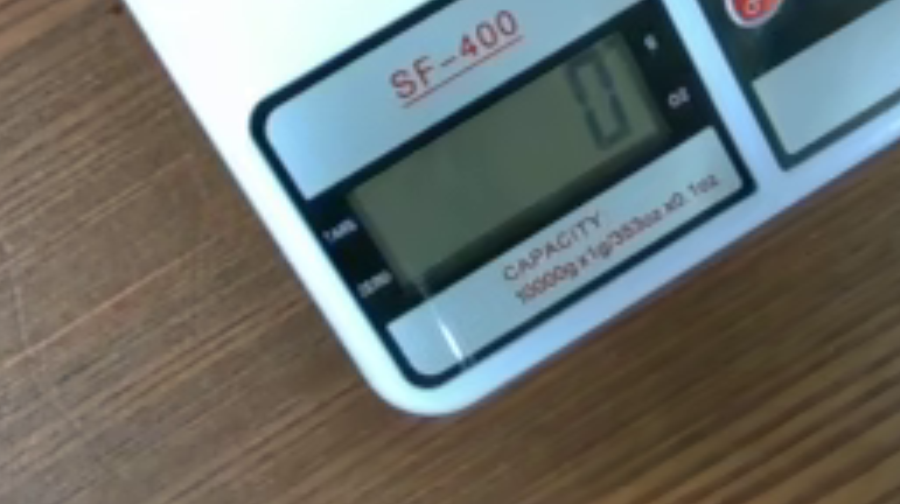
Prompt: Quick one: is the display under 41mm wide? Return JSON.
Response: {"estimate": true}

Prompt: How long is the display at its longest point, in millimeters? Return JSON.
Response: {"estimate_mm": 50}

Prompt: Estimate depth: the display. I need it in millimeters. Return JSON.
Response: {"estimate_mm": 187}

